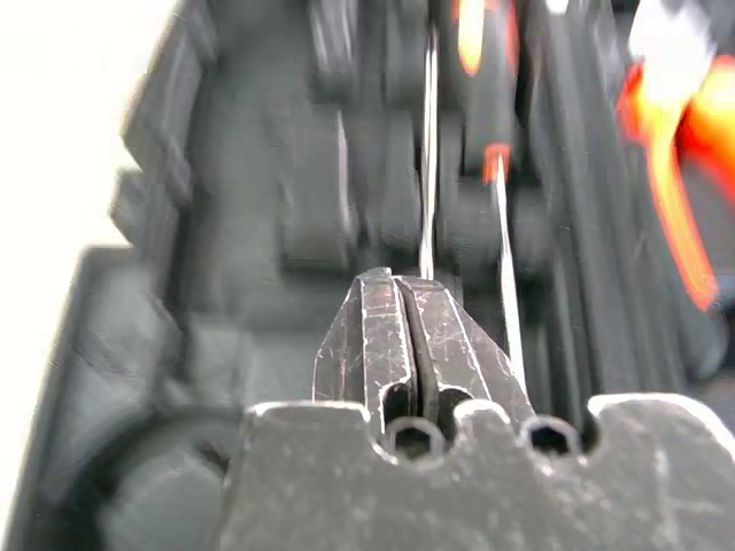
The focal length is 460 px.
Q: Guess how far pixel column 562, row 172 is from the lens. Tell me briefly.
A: 12.4 centimeters from the camera.
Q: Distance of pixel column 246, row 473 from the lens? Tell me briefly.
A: Depth: 4.6 centimeters.
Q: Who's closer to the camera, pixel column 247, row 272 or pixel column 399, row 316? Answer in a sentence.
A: Pixel column 399, row 316 is closest.
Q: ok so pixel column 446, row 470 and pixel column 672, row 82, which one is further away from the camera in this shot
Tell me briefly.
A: Probably pixel column 672, row 82.
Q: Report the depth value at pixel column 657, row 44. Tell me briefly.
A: Approximately 15.1 centimeters.
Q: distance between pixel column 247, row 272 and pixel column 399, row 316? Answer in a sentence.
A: I'd say 7.2 centimeters.
